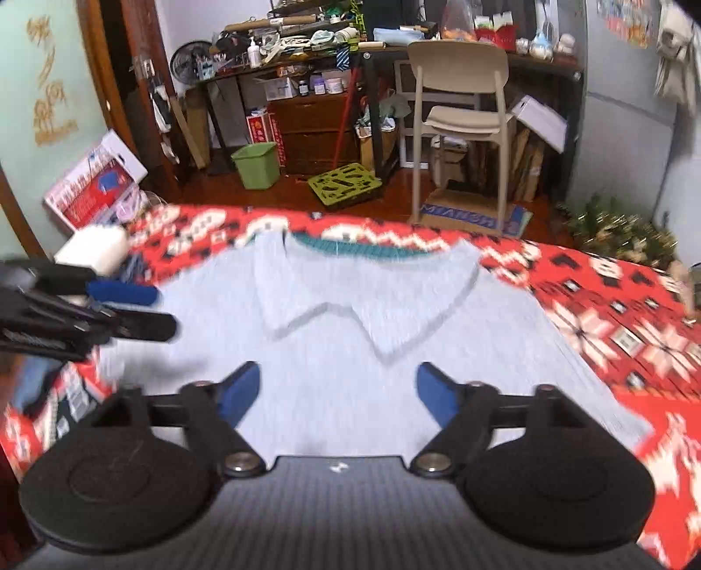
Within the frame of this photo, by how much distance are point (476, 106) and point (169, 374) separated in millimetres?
1750

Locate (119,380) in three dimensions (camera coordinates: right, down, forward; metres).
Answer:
(-0.231, 0.098, 0.279)

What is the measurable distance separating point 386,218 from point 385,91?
0.720 meters

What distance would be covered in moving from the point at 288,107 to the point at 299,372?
1.703m

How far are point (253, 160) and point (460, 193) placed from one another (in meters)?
1.105

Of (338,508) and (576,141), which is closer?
(338,508)

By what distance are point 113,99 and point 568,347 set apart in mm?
1981

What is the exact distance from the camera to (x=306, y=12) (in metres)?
1.380

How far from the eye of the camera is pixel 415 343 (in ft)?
0.916

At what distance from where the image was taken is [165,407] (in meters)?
0.077

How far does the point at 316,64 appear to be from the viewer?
142.8cm

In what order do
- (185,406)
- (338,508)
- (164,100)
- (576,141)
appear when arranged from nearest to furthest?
(338,508)
(185,406)
(576,141)
(164,100)

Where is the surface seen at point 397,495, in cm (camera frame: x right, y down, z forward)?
(1.0, 3.5, 4.6)

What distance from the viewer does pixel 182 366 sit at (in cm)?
28.7

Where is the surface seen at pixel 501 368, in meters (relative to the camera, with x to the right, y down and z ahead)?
(0.139, 0.068, 0.245)

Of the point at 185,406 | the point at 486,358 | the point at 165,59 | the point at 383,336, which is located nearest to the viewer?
the point at 185,406

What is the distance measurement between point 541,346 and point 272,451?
0.246m

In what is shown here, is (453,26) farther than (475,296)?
Yes

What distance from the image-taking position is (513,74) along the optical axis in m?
1.073

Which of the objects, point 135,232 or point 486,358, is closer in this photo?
point 486,358

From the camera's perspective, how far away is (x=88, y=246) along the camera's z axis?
1.228 ft

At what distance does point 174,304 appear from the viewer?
0.362m

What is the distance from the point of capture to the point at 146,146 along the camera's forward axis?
5.331 ft
